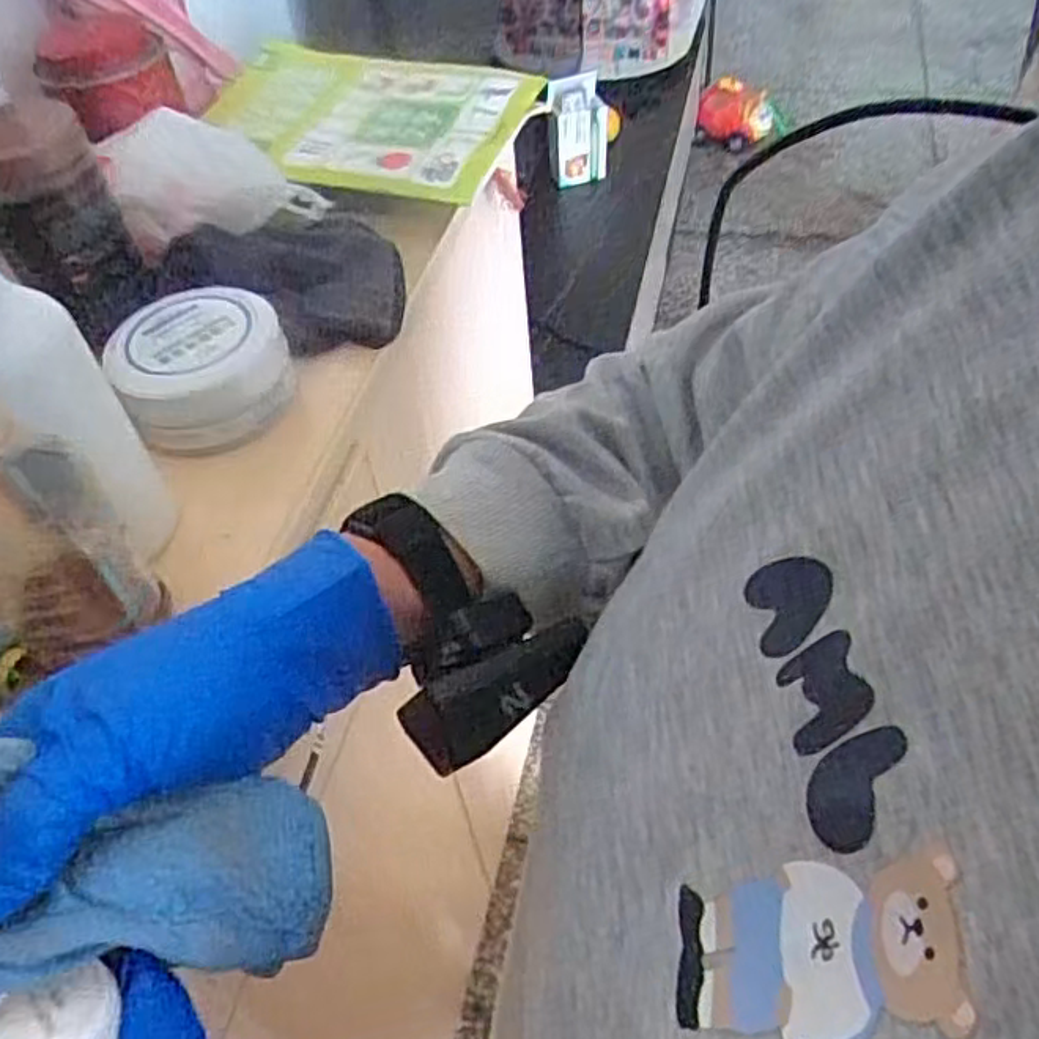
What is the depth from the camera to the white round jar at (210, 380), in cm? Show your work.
Edge pixels: (102, 370), (295, 370)
Actual size across the line of sight ~ 11.7 cm
Size in pixels = 295 - 102 = 193 px
Focal length ~ 910 px
Depth = focal length * actual size / size in pixels = 910 * 11.7 / 193 = 55.2 cm
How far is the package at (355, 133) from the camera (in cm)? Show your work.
Edge pixels: (217, 100), (514, 142)
Actual size across the line of sight ~ 23.4 cm
Size in pixels = sqrt((514 - 217)**2 + (142 - 100)**2) = 300 px
Depth = focal length * actual size / size in pixels = 910 * 23.4 / 300 = 71.0 cm
